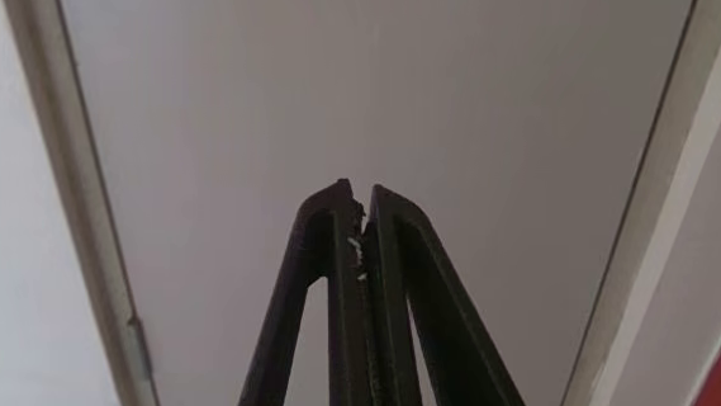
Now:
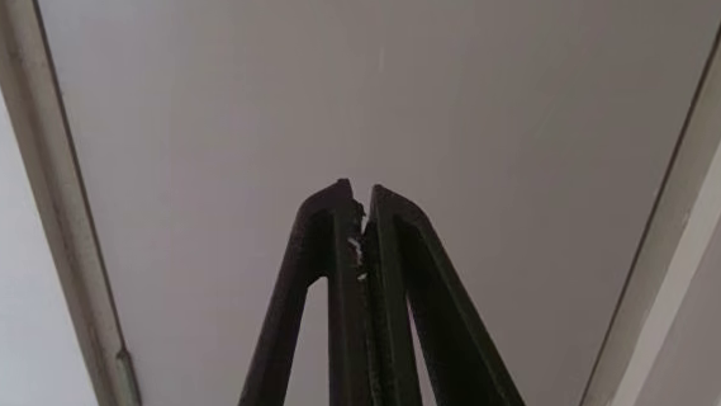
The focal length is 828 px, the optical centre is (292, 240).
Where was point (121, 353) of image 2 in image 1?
[132, 320]
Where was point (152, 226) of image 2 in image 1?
[162, 193]
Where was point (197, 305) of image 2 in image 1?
[204, 271]
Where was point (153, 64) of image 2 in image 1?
[163, 34]
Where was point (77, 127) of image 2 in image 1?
[91, 97]
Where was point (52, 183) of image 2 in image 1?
[67, 151]
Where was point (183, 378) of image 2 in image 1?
[191, 345]
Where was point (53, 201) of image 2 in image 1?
[68, 169]
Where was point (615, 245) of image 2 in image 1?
[602, 207]
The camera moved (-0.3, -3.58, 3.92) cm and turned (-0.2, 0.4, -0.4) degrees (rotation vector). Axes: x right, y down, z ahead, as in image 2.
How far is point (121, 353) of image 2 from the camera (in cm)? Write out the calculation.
Same point in image 1: (132, 320)
Lens distortion: small
With the camera's turn undone = (132, 320) rotated by (0.2, -0.4, 0.4) degrees = (126, 316)
Parallax in y = 316 − 353 = -37 px
Pixels from centre = 316 − 240 = 76 px
Depth = (focal length × move down − pixels from centre × move ahead) ÷ parallax = (828 × (-3.58) − 76 × 3.92) ÷ (-37) = (-2964.24 − 297.92) ÷ (-37) = -3262.16 ÷ (-37) = 88.2 cm
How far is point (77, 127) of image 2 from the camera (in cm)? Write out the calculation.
Same point in image 1: (91, 97)
Lens distortion: small
With the camera's turn undone = (91, 97) rotated by (0.2, -0.4, 0.4) degrees = (86, 92)
Parallax in y = 92 − 127 = -35 px
Pixels from centre = 92 − 240 = -148 px
Depth = (focal length × move down − pixels from centre × move ahead) ÷ parallax = (828 × (-3.58) − (-148) × 3.92) ÷ (-35) = (-2964.24 − (-580.16)) ÷ (-35) = -2384.08 ÷ (-35) = 68.1 cm
